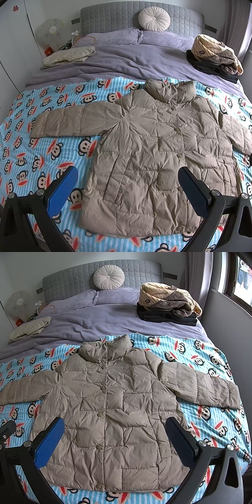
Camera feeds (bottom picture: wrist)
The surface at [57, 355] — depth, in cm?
Maybe 57.2 cm.

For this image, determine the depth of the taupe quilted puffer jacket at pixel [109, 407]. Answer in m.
The camera is 0.378 m from the taupe quilted puffer jacket at pixel [109, 407].

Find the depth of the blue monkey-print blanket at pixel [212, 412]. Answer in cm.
Somewhere near 37.4 cm.

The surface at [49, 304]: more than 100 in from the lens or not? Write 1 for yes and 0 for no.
0

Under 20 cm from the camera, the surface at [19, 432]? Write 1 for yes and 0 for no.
0

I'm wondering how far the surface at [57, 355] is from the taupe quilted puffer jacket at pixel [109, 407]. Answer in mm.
Roughly 435 mm in a straight line.

